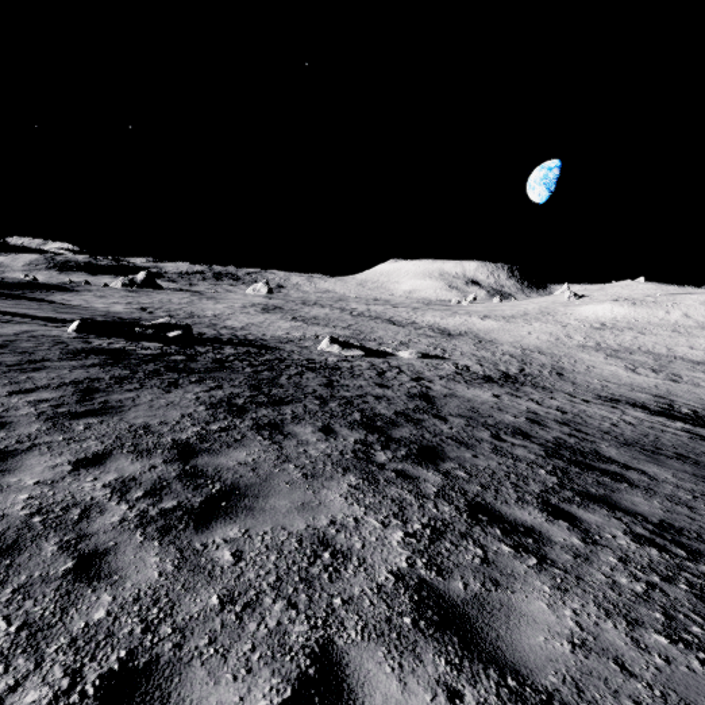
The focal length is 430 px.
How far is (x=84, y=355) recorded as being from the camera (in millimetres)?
12972

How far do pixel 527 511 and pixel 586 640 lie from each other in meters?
2.40

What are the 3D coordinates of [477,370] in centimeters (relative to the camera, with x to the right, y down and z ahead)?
(874, 133, 3112)

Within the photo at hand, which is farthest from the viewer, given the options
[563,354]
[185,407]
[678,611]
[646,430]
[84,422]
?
[563,354]

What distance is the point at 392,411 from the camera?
1129 centimetres

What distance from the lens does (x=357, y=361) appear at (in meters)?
27.0

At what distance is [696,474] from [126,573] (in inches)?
399

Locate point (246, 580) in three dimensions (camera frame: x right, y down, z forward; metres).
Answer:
(-0.83, 1.77, 3.32)

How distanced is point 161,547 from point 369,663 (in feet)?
6.44

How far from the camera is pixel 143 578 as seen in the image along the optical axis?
3143 millimetres

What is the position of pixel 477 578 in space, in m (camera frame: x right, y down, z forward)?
(1.05, 1.93, 3.75)

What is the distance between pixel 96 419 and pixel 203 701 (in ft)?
18.9

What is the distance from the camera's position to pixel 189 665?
245 centimetres

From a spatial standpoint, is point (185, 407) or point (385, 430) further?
point (385, 430)

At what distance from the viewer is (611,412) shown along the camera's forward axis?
18.9m

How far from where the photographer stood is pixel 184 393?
9.66m

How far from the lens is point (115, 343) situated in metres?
17.2

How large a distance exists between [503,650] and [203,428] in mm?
5523

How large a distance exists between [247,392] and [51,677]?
881 centimetres

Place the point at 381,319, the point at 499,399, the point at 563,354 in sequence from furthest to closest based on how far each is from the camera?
the point at 381,319 → the point at 563,354 → the point at 499,399

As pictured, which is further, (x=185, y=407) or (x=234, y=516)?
(x=185, y=407)

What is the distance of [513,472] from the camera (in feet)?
23.6

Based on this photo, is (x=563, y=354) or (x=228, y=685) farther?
(x=563, y=354)
